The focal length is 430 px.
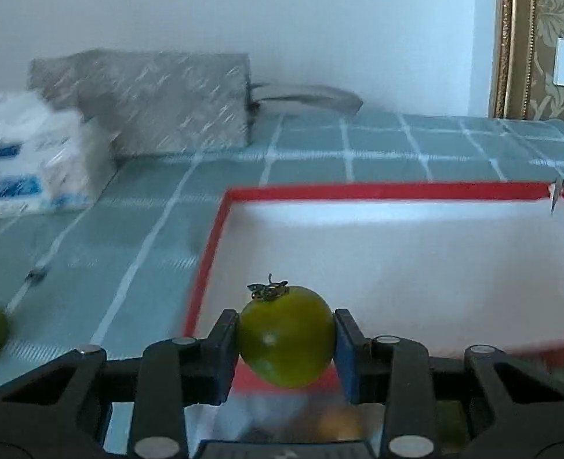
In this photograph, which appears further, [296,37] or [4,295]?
[296,37]

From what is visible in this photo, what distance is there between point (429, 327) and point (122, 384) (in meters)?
0.225

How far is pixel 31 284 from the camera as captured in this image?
320 mm

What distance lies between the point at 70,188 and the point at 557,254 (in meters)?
0.473

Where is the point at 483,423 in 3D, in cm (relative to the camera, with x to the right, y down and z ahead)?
(3.9, 3.8, 7.2)

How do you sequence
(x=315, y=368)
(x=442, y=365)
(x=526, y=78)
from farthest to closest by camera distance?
1. (x=526, y=78)
2. (x=315, y=368)
3. (x=442, y=365)

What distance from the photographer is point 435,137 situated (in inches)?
22.14

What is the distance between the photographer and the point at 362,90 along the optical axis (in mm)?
800

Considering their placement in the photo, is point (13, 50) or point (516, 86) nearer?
point (516, 86)

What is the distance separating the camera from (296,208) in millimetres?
379

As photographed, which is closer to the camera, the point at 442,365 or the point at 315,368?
the point at 442,365

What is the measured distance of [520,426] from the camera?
0.198ft

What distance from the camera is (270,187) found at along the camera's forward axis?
375 millimetres

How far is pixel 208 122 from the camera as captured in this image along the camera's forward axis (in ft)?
1.705

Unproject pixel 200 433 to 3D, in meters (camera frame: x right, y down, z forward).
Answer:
(-0.044, 0.110, 0.212)

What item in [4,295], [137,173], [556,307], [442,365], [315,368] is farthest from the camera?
[137,173]

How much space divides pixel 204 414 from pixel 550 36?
0.805 metres

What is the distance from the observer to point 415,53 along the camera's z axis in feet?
2.479

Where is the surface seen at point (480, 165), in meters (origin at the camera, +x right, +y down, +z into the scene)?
(0.240, -0.076, 0.483)

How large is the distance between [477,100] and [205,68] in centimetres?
53.5

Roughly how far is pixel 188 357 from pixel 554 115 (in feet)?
2.795

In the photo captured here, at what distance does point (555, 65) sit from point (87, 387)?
0.860m

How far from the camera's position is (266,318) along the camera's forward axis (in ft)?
0.445
